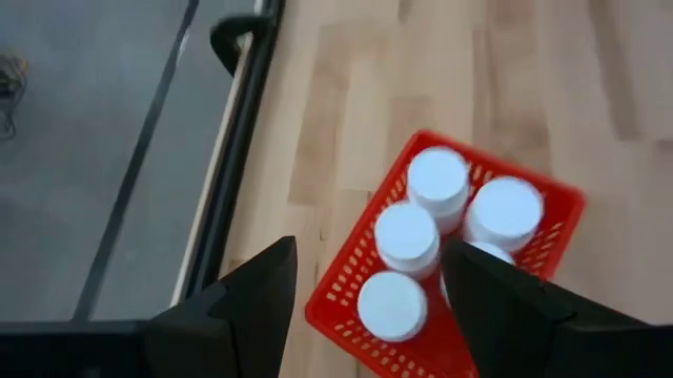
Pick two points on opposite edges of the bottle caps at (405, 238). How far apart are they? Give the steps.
Physical size ≈ 4.0 cm
Endpoints: (395, 270), (417, 205)
Size in the image = sqrt((417 - 395)^2 + (270 - 205)^2) = 69 px
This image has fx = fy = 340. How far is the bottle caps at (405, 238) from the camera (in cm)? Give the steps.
Depth = focal length * physical size / size in the image = 340 * 4.0 / 69 = 19.7 cm
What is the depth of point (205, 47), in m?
1.753
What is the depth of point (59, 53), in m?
2.094
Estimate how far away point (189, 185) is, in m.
1.446
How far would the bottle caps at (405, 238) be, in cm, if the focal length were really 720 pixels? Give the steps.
Depth = focal length * physical size / size in the image = 720 * 4.0 / 69 = 41.7 cm
